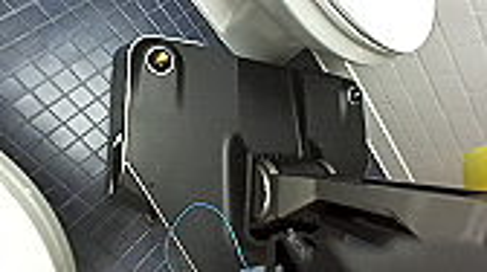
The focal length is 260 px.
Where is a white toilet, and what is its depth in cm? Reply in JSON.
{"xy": [363, 30], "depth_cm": 49.3}
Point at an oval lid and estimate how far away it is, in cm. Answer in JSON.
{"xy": [392, 21], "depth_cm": 52.2}
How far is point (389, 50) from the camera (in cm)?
54.4
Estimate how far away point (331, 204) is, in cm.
40.2
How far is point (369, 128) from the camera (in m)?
1.180
